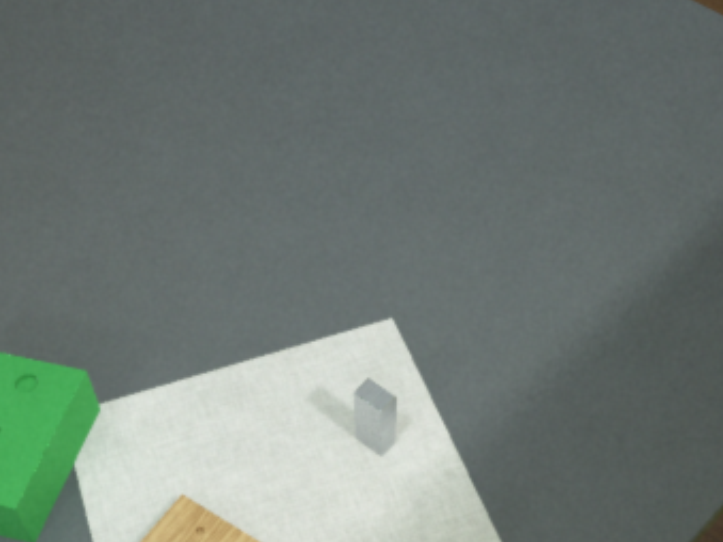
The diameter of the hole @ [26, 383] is 19 mm.
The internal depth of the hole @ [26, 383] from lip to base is 5 mm.
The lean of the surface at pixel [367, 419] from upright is 0 degrees.
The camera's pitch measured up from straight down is 41 degrees.
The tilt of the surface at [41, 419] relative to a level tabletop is 0 degrees.
